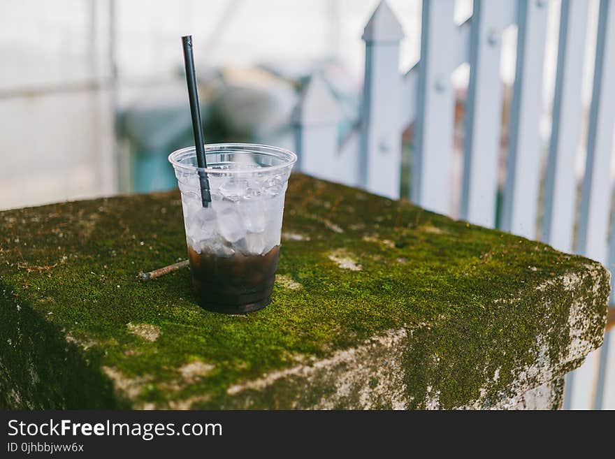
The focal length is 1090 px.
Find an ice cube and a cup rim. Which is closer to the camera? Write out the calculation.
Ice cube: pixel (229, 221), depth: about 78.1 cm
Cup rim: pixel (235, 146), depth: about 88.8 cm
Depths: 78.1 < 88.8
Answer: ice cube
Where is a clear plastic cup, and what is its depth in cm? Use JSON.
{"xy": [234, 221], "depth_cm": 78.2}
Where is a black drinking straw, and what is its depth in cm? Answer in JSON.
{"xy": [196, 119], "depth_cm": 79.5}
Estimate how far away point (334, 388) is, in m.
0.762
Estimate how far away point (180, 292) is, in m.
0.858
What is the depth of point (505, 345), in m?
0.860
